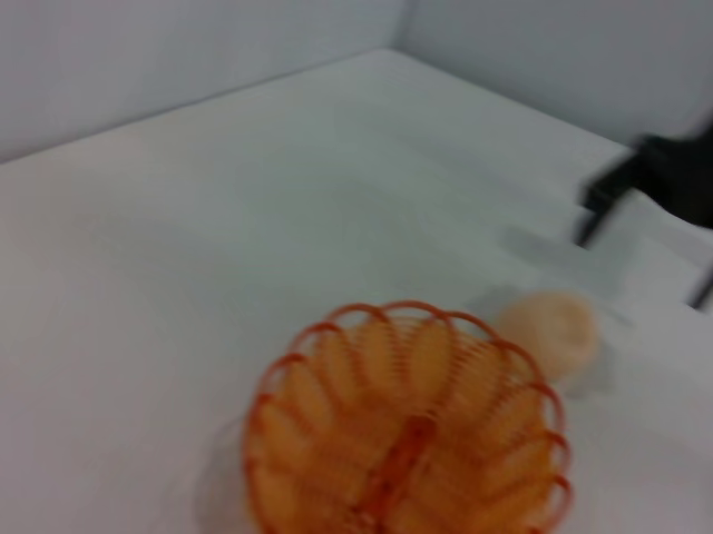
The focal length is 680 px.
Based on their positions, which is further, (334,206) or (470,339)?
(334,206)

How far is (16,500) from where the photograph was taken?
0.271 metres

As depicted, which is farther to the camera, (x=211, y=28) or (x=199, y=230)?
(x=211, y=28)

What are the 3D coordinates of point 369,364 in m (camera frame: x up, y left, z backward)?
(-0.050, -0.011, -0.359)

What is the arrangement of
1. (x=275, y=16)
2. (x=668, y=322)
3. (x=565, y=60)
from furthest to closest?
(x=565, y=60), (x=275, y=16), (x=668, y=322)

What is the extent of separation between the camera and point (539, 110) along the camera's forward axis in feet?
2.824

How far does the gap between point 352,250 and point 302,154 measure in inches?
5.54

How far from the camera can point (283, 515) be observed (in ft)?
0.921

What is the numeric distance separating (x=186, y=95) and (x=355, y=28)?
0.277 meters

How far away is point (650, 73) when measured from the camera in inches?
30.87

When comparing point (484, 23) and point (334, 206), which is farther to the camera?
point (484, 23)

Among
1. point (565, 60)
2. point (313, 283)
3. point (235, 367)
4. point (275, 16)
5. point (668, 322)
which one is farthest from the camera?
point (565, 60)

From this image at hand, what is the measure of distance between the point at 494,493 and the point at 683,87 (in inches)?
24.97

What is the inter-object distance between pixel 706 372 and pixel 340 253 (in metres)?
0.268

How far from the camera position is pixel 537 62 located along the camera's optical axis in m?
0.836

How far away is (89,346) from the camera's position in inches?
13.61

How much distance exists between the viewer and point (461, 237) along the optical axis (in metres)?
0.541

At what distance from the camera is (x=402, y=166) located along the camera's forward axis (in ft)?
2.033

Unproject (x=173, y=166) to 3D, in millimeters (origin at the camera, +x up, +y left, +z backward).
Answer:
(78, 132, -510)

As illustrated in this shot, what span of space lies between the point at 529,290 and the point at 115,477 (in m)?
0.322

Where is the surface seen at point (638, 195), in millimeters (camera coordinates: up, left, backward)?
(78, -302, -714)

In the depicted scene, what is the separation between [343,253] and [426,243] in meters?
0.076

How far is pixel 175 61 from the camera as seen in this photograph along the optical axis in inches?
21.78
